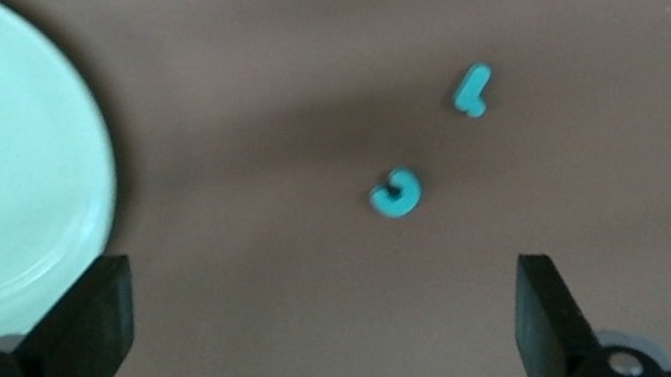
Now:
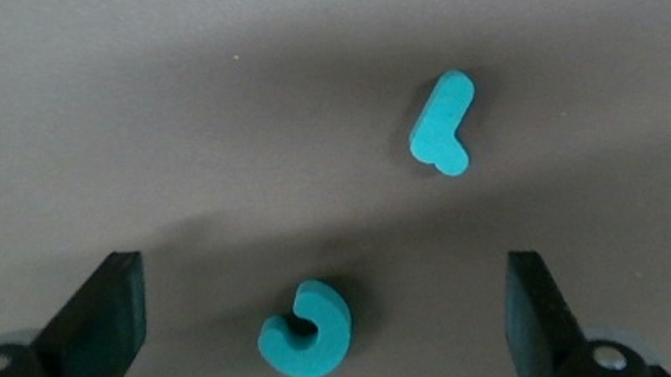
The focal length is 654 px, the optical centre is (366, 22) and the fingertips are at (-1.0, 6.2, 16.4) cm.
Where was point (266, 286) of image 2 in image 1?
[374, 171]
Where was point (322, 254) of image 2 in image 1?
[403, 156]
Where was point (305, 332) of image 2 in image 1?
[396, 192]
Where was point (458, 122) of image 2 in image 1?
[481, 89]
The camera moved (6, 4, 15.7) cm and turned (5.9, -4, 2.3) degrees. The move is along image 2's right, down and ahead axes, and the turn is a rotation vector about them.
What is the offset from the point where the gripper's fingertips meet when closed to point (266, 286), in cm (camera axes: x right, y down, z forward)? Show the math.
In image 1: (374, 171)
Lens distortion: small
Corrected for the turn = (374, 171) rotated by (-5.9, 4, -2.3) degrees = (428, 243)
Disparity in x = 428 - 266 = 162 px
Pixels from centre = 428 - 366 = 62 px
Depth = (focal length × move right - pixels from centre × move ahead) / disparity = (654 × 6 - 62 × 15.7) / 162 = (3924 - 973.4) / 162 = 2950.6 / 162 = 18.2 cm
Right of the camera = (x - centre x) × depth / focal length = (266 - 366) × 18.2 / 654 = -2.8 cm
Down from the camera = (y - centre y) × depth / focal length = (286 - 22) × 18.2 / 654 = 7.3 cm
Offset = (right, down, depth) - fingertips = (-2.8, 7.3, 18.2) - (-1.0, 6.2, 16.4) = (-1.8, 1.1, 1.8) cm
Is that point where the fingertips would close? no
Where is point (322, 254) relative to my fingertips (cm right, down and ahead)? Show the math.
In image 1: (403, 156)
Lens distortion: small
Corrected for the turn = (403, 156) rotated by (-5.9, 4, -2.3) degrees = (458, 227)
Disparity in x = 458 - 322 = 136 px
Pixels from centre = 458 - 366 = 92 px
Depth = (focal length × move right - pixels from centre × move ahead) / disparity = (654 × 6 - 92 × 15.7) / 136 = (3924 - 1444.4) / 136 = 2479.6 / 136 = 18.2 cm
Right of the camera = (x - centre x) × depth / focal length = (322 - 366) × 18.2 / 654 = -1.2 cm
Down from the camera = (y - centre y) × depth / focal length = (254 - 22) × 18.2 / 654 = 6.5 cm
Offset = (right, down, depth) - fingertips = (-1.2, 6.5, 18.2) - (-1.0, 6.2, 16.4) = (-0.2, 0.3, 1.8) cm
Is that point where the fingertips would close? no
